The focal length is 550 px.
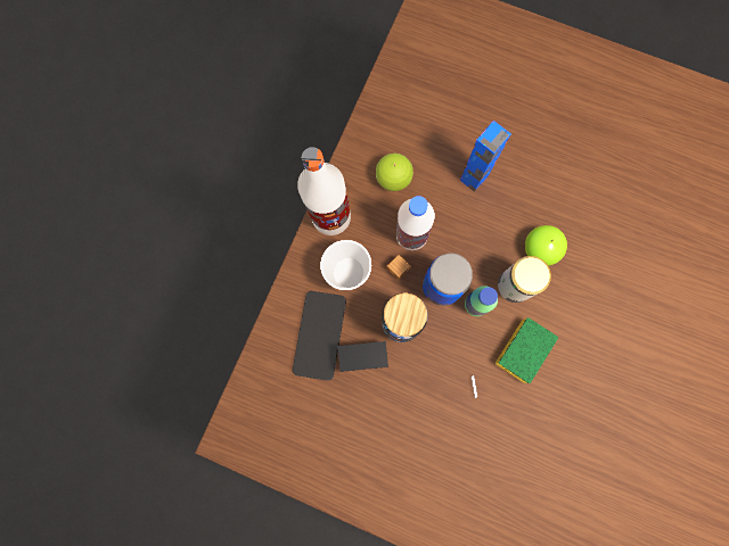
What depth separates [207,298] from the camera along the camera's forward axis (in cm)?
188.4

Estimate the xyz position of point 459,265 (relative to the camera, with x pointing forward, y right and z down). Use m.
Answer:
(0.904, 0.158, -0.012)

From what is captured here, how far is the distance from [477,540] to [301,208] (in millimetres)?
1266

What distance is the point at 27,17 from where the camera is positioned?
2.099 m

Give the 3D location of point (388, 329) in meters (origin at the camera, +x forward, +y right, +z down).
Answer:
(0.898, 0.041, 0.092)

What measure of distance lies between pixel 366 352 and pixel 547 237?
385 mm

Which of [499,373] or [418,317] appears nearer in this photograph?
[418,317]

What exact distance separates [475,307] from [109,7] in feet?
6.394

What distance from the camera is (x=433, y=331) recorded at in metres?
1.026

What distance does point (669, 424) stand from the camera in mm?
983

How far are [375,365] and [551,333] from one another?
0.323 metres

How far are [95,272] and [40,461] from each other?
2.095 ft

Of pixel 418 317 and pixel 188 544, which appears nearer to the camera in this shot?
pixel 418 317

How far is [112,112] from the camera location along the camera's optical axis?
2018 millimetres

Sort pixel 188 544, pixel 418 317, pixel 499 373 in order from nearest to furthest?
pixel 418 317 → pixel 499 373 → pixel 188 544

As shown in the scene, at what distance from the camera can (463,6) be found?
1.144m

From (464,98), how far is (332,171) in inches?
16.00

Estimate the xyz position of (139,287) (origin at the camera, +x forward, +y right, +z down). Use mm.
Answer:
(1899, -772, 49)

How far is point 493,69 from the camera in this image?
111.7 cm

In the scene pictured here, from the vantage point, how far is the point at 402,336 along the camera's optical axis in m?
0.886

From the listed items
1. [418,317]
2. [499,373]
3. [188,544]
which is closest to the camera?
[418,317]

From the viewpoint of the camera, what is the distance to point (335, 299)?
1.035m
